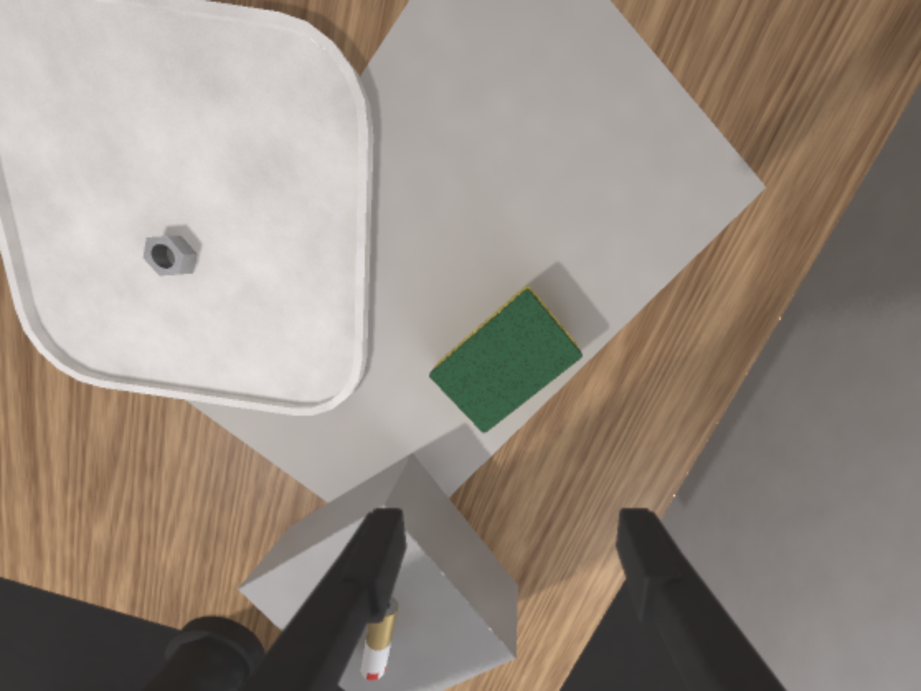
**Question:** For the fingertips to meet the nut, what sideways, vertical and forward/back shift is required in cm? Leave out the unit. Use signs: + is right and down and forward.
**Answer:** [-24.9, -5.9, 21.7]

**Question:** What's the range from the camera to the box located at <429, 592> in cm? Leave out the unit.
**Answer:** 31.0

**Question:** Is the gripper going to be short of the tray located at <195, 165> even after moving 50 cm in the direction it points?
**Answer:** nope

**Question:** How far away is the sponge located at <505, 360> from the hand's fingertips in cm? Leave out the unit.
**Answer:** 18.3

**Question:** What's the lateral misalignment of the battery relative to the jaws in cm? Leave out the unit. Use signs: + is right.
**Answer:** -9.4

